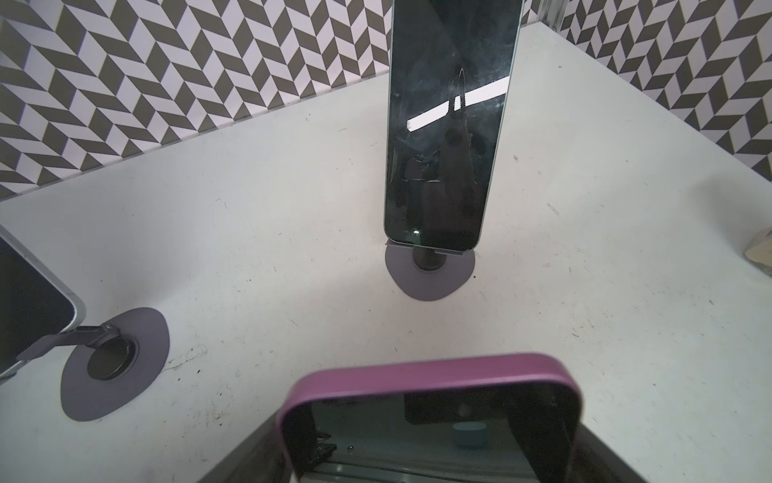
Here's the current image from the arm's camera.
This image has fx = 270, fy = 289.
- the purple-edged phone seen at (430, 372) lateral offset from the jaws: 0.4cm to the right
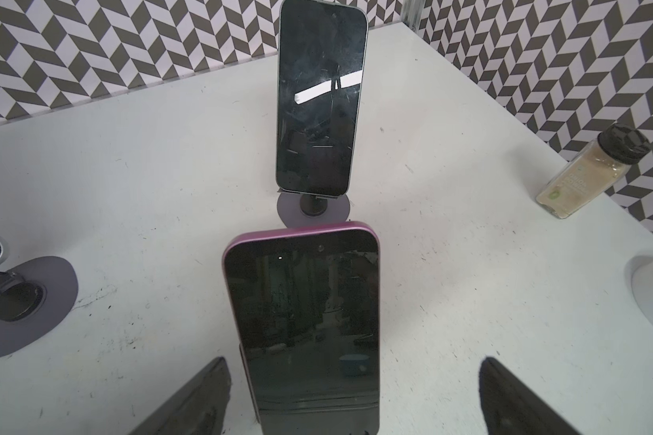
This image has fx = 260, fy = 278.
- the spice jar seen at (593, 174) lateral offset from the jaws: 26.3cm to the right
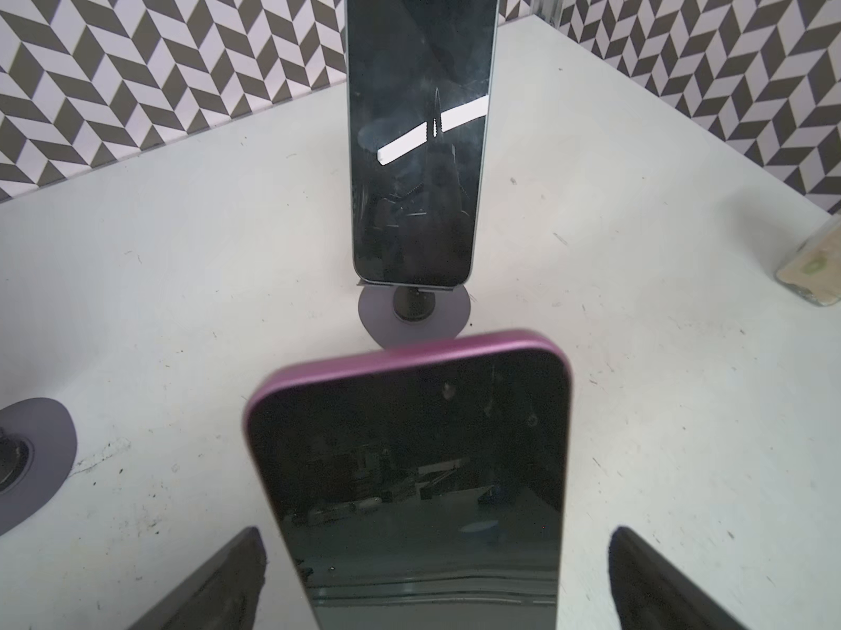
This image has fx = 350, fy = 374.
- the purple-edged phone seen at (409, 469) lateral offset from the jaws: 0.4cm to the left
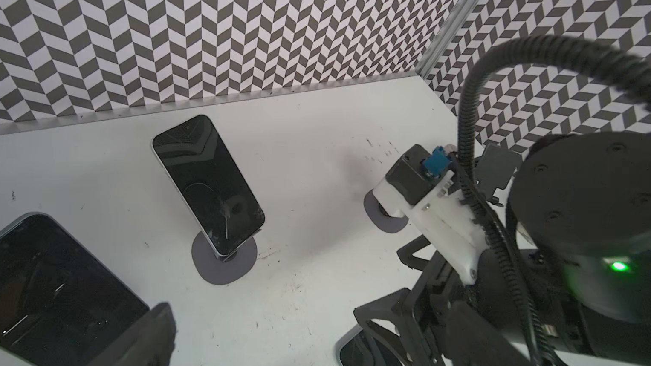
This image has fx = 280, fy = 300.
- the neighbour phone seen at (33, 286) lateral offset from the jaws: 20.0cm to the left
